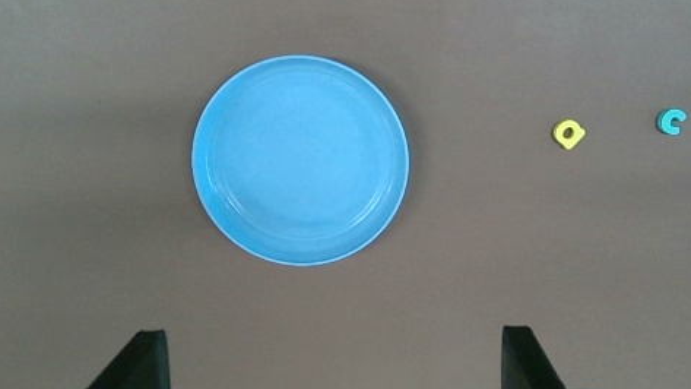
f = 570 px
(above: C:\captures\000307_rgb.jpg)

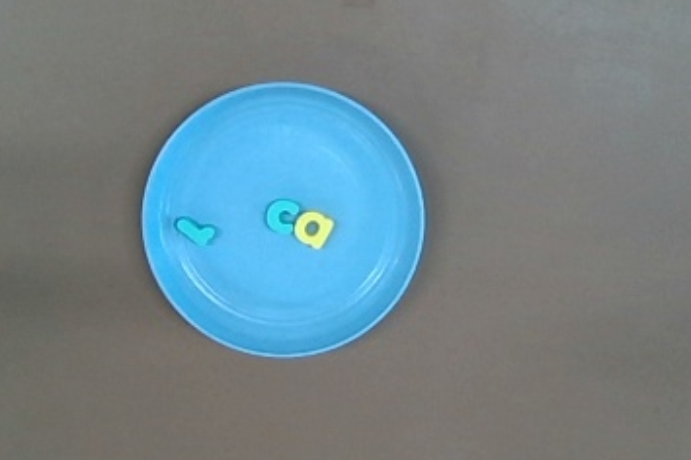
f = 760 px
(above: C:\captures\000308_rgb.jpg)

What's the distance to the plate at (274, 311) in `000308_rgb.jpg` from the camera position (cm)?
Estimated at 56.0 centimeters.
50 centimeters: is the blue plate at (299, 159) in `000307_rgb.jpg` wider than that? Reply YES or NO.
NO
